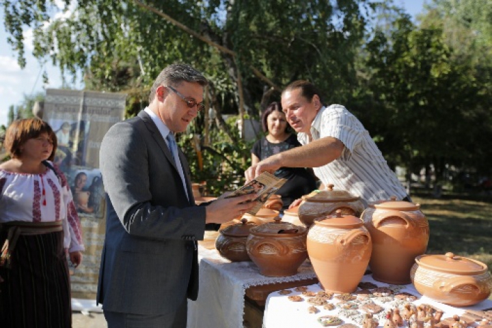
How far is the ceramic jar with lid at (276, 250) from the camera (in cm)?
185.3
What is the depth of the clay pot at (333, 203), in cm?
198.2
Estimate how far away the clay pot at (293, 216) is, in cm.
224.4
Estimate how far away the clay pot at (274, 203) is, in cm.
287.9
